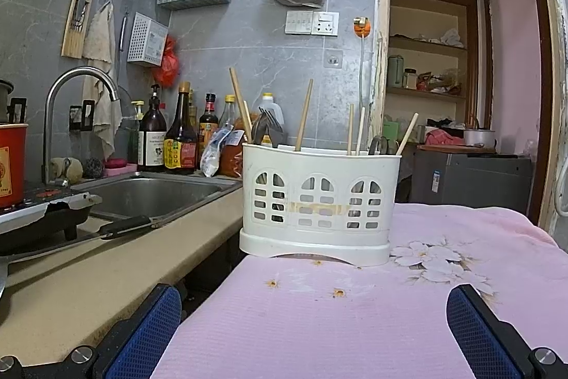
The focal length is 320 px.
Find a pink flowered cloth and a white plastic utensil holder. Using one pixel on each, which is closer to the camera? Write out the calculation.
Pink flowered cloth: pixel (325, 375), depth ~ 17.0 cm
White plastic utensil holder: pixel (317, 204), depth ~ 34.1 cm
Comparison: 17.0 < 34.1
Closer to the camera: pink flowered cloth
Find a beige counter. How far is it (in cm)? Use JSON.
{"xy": [51, 313], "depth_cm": 16.9}
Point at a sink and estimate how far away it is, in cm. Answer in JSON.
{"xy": [154, 194], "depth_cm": 77.4}
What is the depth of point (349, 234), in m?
0.35
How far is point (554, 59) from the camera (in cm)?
84.2
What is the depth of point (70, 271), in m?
0.23
